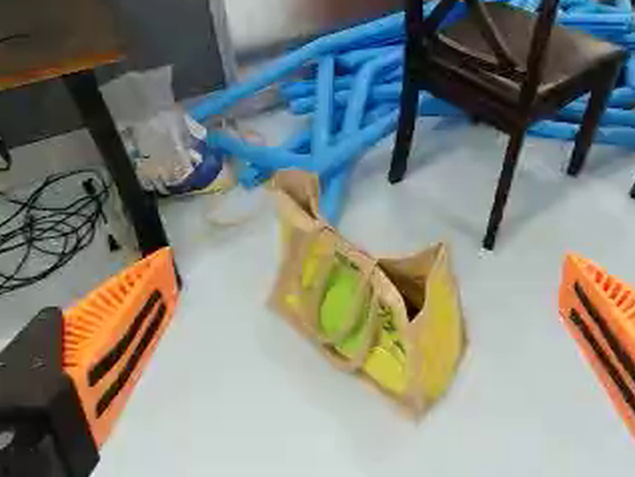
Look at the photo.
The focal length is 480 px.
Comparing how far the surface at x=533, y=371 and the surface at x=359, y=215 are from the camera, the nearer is the surface at x=533, y=371.
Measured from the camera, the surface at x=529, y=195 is 1.38 m away.
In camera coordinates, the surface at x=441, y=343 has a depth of 0.94 m.
